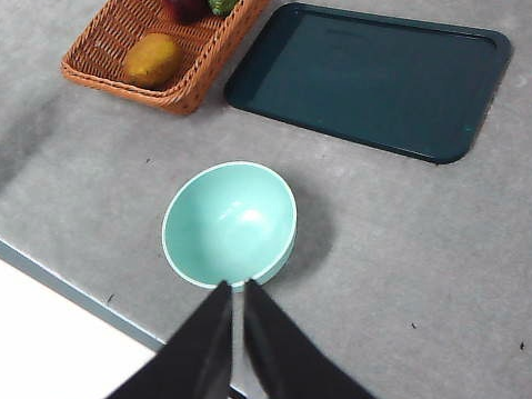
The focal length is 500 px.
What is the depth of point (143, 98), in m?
0.53
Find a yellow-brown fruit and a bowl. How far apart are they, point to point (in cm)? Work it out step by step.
Yellow-brown fruit: pixel (152, 59), depth ≈ 56.7 cm
Bowl: pixel (229, 222), depth ≈ 47.7 cm
Gap across the image ≈ 19.7 cm
Depth gap = 56.7 − 47.7 = 9.0 cm
Total distance = √(gap across the image² + depth gap²) = √(19.7² + 9.0²) = 21.7 cm
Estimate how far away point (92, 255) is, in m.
0.51
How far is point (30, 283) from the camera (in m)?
0.52
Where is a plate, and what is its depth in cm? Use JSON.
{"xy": [371, 79], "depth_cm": 52.3}
